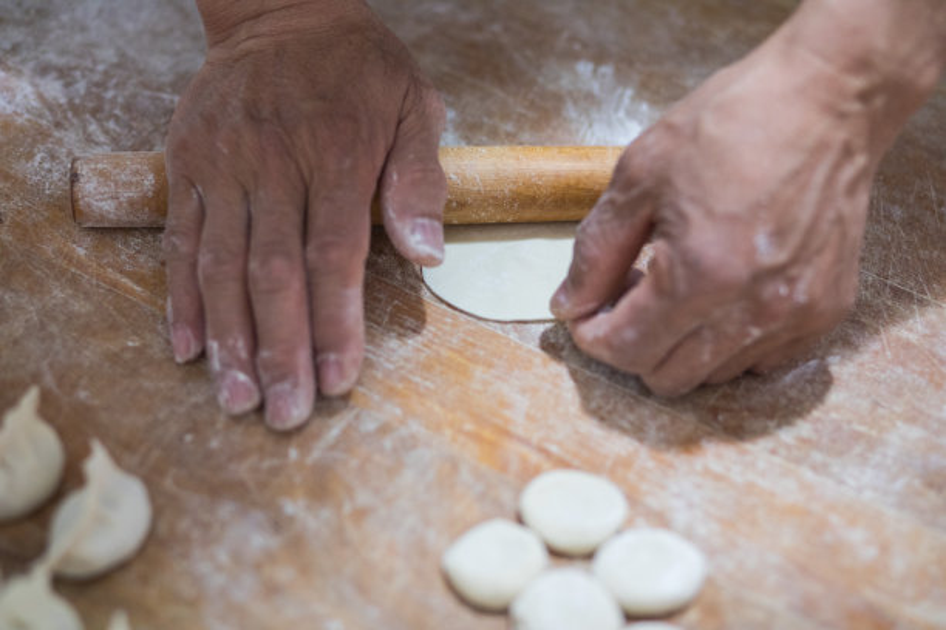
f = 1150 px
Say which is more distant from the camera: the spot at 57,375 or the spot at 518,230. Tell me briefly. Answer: The spot at 518,230 is the more distant one.
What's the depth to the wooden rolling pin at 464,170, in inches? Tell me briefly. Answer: About 17 in.
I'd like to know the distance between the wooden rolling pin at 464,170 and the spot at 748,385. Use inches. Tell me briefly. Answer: That's roughly 5 in.
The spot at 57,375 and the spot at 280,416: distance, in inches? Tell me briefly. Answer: It's about 3 in.
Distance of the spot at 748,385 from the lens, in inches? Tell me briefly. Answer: 15 in from the camera.
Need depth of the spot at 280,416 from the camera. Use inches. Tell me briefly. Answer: The depth is 14 in.
